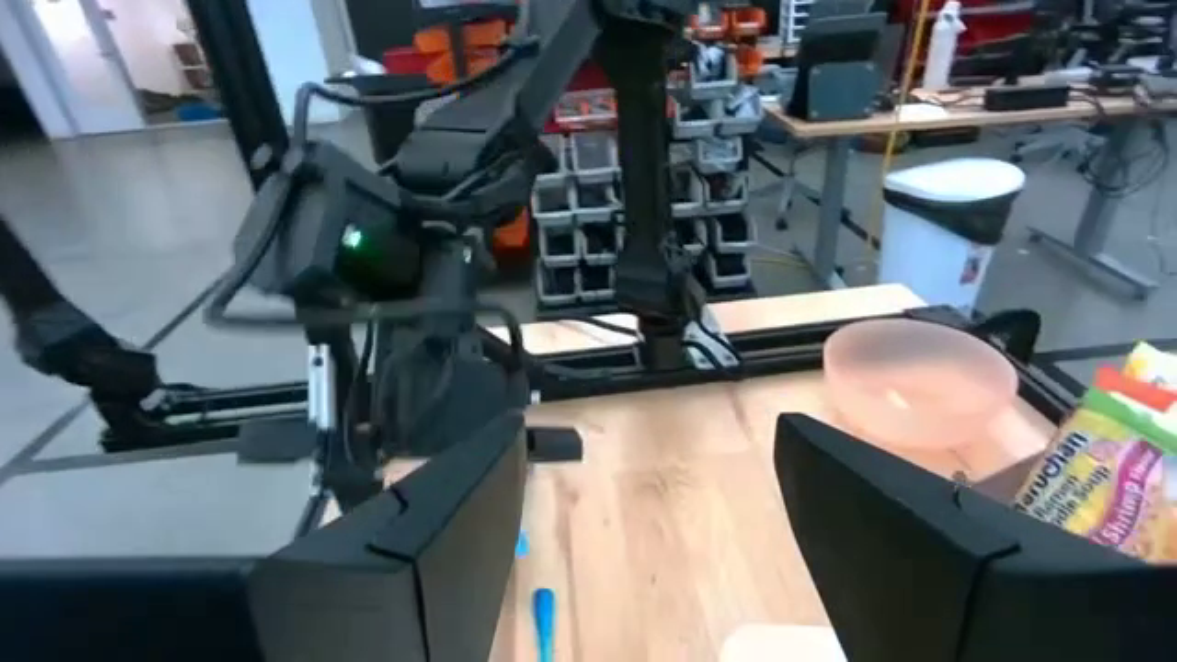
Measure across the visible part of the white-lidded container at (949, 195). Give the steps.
Actual size ≈ 39.0 cm
Edge pixels: (886, 199), (994, 244)
Size in the image = √((994 - 886)² + (244 - 199)²) = 117 px
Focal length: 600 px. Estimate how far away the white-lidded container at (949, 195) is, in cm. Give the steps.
Depth = focal length × actual size / size in the image = 600 × 39.0 / 117 = 200.0 cm
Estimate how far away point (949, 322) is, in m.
0.712
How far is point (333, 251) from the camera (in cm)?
27.0
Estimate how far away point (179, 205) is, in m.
4.202
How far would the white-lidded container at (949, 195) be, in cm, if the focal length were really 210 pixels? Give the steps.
Depth = focal length × actual size / size in the image = 210 × 39.0 / 117 = 70.0 cm
